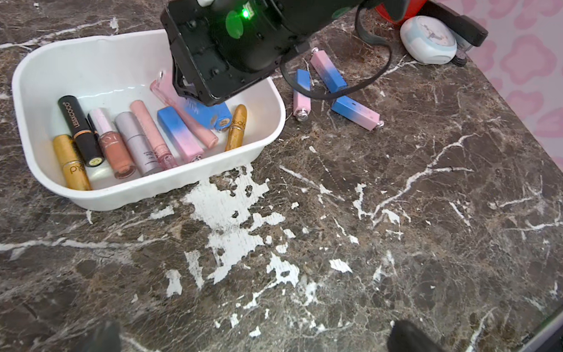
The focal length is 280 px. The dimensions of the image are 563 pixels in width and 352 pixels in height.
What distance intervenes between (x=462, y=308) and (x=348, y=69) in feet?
1.185

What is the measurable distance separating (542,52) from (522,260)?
413 millimetres

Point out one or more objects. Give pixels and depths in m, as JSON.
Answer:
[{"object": "marble table", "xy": [296, 271], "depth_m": 0.313}]

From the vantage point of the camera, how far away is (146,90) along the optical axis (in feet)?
1.117

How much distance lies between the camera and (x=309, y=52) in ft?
1.578

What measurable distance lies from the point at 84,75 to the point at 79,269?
0.192 metres

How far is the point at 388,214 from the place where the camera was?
0.389 metres

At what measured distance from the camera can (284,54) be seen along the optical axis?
0.193 m

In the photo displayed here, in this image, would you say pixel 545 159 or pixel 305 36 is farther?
pixel 545 159

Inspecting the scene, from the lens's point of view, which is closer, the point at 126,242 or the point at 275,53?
the point at 275,53

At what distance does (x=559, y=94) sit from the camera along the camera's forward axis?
0.596 metres

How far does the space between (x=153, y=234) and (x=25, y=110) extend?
0.493ft

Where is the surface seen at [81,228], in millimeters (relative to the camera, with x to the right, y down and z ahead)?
(-194, 47, 257)

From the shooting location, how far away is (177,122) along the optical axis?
1.036 feet

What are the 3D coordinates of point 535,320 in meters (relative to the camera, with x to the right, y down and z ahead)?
(0.321, 0.172, 0.395)

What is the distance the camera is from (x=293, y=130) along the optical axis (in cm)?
39.7

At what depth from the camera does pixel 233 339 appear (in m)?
0.264

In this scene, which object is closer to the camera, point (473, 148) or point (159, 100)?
point (159, 100)
